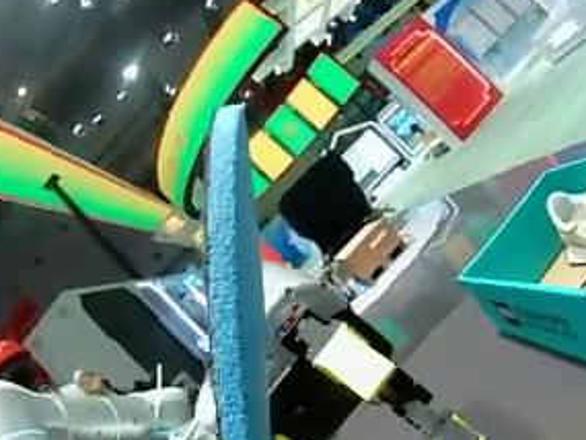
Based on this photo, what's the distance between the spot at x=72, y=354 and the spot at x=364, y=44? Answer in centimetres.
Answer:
Approx. 776 cm.
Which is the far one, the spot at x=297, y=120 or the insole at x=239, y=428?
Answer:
The spot at x=297, y=120.
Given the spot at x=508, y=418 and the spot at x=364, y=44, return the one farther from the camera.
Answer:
The spot at x=364, y=44.
